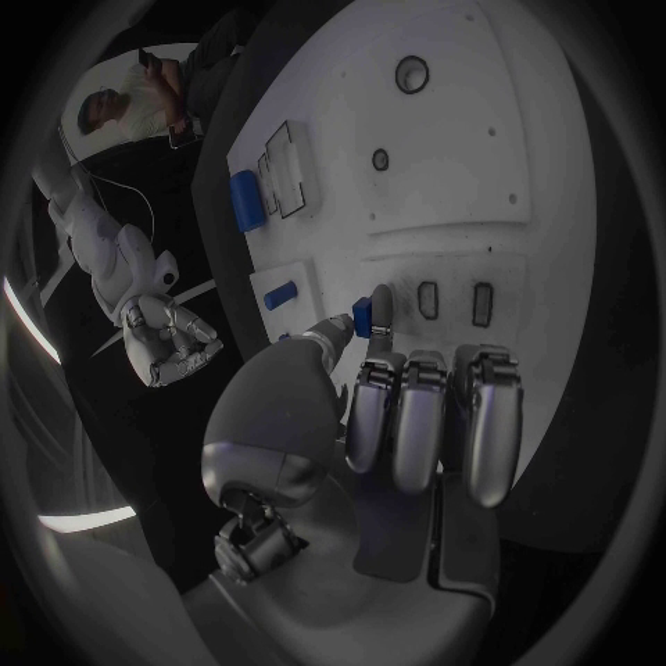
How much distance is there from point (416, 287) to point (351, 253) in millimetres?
64

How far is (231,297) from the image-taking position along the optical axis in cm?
46.2

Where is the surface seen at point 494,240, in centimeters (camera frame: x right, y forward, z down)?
(9.6, 8.3, -4.5)

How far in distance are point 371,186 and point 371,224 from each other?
2.2cm

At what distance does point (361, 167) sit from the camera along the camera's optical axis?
113 mm

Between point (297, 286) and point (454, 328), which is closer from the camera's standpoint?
point (454, 328)

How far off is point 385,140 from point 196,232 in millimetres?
1442

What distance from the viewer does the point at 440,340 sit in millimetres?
128

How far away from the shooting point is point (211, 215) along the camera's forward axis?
0.37 metres

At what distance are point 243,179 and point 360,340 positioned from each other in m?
0.21

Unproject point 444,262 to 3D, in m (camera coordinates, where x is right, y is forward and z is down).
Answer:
(0.069, 0.104, -0.036)

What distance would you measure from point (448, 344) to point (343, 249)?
0.11 m

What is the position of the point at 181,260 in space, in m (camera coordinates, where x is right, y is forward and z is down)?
(-1.053, 0.985, -0.403)

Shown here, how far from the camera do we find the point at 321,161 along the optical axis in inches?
5.45

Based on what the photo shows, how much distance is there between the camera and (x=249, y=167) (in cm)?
20.1

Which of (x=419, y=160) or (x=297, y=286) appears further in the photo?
(x=297, y=286)

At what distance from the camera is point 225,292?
48.3 cm

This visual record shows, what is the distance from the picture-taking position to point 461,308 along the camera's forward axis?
0.11m

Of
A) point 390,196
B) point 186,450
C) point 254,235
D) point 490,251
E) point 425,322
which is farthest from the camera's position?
point 186,450

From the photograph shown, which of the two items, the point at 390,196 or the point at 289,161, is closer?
the point at 390,196

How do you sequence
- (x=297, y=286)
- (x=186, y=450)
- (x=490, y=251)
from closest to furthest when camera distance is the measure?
(x=490, y=251), (x=297, y=286), (x=186, y=450)

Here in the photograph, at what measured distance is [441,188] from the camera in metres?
0.09

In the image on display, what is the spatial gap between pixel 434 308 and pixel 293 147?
0.16 metres
